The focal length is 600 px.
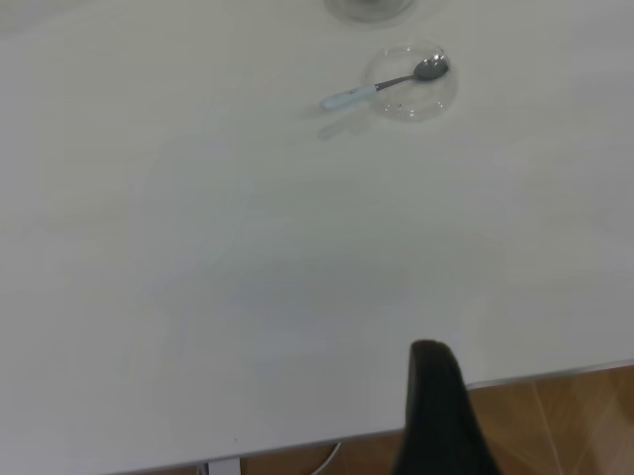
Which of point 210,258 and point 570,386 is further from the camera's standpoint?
point 570,386

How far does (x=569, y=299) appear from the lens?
0.478 metres

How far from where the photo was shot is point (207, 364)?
0.468 meters

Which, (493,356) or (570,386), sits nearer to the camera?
(493,356)

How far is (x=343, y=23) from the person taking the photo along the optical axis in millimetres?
620

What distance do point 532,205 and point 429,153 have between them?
0.326 ft

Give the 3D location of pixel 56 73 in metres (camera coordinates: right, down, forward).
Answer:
(-0.263, -0.169, 0.605)

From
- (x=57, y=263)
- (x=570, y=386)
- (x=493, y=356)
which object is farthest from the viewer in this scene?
(x=570, y=386)

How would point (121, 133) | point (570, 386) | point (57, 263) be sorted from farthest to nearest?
point (570, 386), point (121, 133), point (57, 263)

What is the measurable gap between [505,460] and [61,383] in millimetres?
981

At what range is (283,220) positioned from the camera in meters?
0.521

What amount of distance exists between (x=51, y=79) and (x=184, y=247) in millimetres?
240

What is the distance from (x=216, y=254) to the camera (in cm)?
50.9

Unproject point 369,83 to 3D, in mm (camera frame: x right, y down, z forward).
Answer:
(45, -156, 587)

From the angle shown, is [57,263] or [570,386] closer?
[57,263]

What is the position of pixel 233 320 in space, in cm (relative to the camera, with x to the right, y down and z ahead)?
(-7.2, 6.0, 48.3)

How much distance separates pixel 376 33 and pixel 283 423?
391 millimetres

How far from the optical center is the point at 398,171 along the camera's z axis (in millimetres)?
539

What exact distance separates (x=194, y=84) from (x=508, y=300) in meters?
0.355

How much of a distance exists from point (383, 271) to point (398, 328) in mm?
49

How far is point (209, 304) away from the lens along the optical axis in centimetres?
49.0

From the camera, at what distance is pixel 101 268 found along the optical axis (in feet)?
1.668

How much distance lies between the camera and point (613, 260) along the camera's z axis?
492 mm
